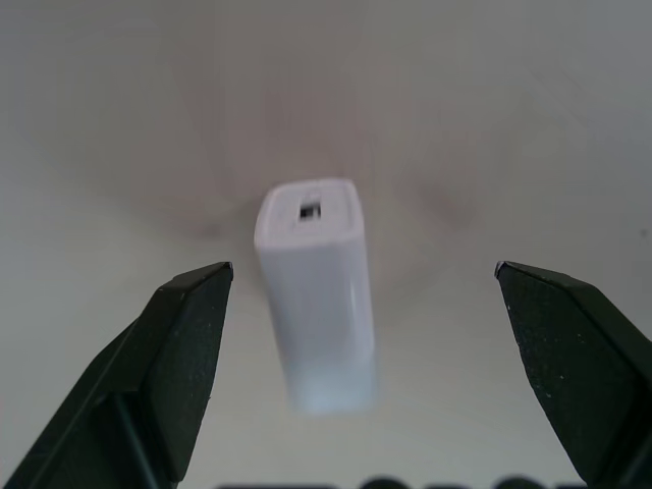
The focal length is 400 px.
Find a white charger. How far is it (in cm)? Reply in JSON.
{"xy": [309, 238], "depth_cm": 9.3}
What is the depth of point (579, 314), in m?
0.07
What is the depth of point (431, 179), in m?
0.12
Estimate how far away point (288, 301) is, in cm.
9.9
